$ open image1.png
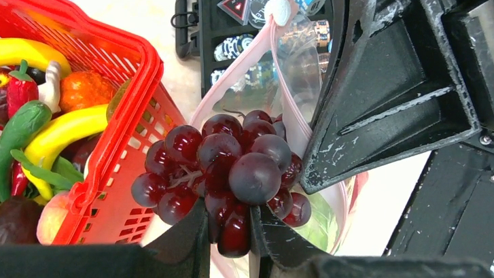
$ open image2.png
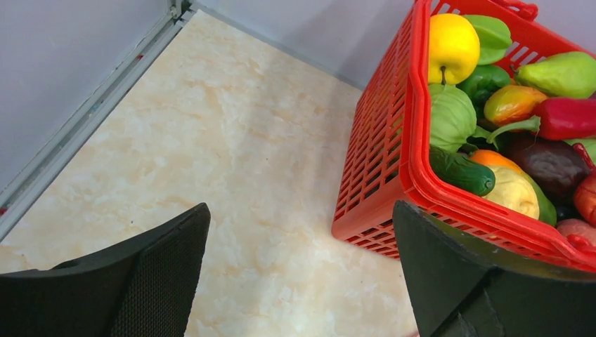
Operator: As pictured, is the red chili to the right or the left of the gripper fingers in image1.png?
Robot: left
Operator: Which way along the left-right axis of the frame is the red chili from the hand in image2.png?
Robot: right
